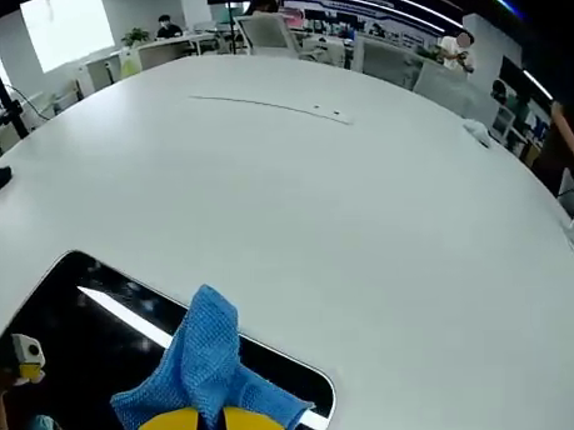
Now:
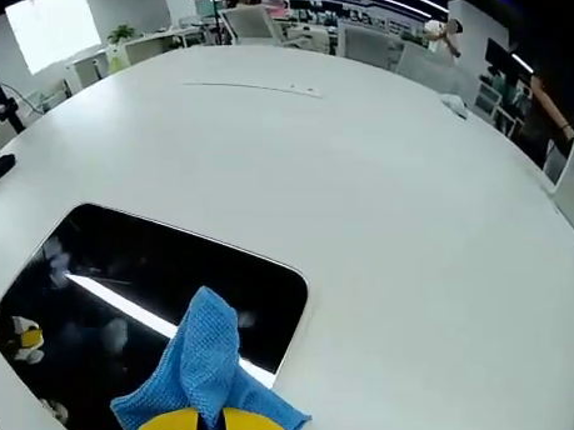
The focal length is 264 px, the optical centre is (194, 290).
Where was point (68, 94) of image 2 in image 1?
[79, 96]
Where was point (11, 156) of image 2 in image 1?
[8, 170]
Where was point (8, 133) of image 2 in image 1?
[11, 136]
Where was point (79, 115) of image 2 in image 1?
[81, 127]
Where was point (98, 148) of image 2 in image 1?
[98, 169]
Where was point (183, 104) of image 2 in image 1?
[192, 121]
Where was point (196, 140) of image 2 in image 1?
[207, 169]
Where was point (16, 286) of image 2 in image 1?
[6, 333]
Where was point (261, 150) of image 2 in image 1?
[280, 186]
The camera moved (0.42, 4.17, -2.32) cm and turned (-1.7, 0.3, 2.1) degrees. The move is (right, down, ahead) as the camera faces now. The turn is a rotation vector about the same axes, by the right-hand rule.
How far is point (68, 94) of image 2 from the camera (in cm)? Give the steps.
Match in image 1: (79, 96)
Lens distortion: too large to triangulate
Depth by eye ~ 325.1 cm
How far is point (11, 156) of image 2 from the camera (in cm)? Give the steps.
Match in image 1: (8, 170)
Lens distortion: too large to triangulate
Depth by eye ~ 39.1 cm
